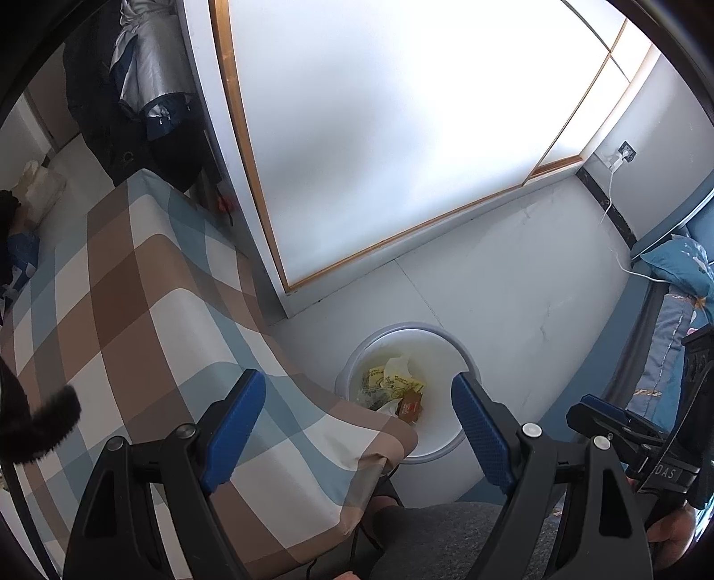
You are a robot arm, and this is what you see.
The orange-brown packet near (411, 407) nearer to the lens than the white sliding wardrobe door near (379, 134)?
no

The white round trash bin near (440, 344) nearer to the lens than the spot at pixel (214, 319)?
no

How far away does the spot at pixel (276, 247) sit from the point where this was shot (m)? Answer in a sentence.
The depth of the spot at pixel (276, 247) is 0.358 m.

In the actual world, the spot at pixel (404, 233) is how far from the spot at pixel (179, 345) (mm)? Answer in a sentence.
The actual distance between the spot at pixel (404, 233) and the spot at pixel (179, 345) is close to 487 mm.

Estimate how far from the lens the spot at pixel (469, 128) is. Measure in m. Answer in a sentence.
The spot at pixel (469, 128) is at a depth of 0.332 m.

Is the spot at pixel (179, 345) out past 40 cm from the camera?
no

